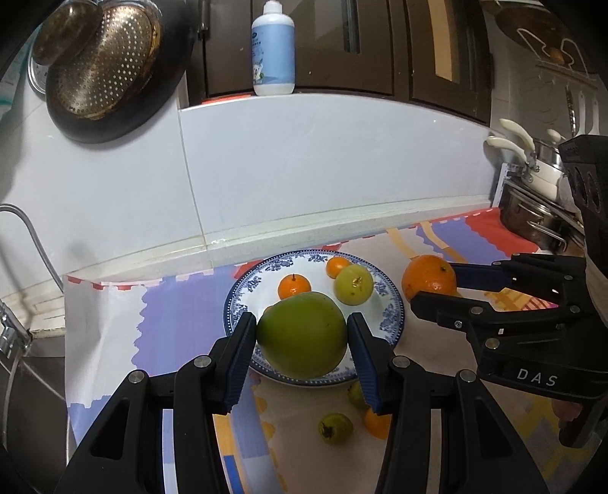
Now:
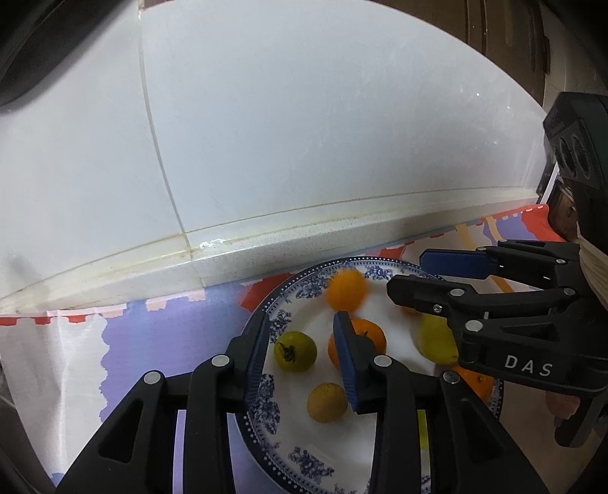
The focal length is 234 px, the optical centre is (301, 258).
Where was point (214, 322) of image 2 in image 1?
[217, 285]
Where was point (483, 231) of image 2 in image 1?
[417, 232]
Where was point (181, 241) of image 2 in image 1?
[201, 239]
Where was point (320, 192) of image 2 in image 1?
[280, 211]
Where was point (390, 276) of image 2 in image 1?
[326, 259]
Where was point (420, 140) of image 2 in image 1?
[342, 173]
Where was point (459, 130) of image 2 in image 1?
[375, 161]
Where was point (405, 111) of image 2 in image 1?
[328, 157]
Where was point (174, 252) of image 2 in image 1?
[196, 246]
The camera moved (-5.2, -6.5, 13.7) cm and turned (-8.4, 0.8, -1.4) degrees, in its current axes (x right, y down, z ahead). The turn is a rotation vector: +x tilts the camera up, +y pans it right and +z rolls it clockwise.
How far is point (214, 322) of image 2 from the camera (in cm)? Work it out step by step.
In image 1: (217, 285)
Lens distortion: too large to triangulate
Estimated depth ≈ 18.3 cm
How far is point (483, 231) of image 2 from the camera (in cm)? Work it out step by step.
In image 1: (417, 232)
Lens distortion: too large to triangulate
Estimated depth ≈ 27.4 cm
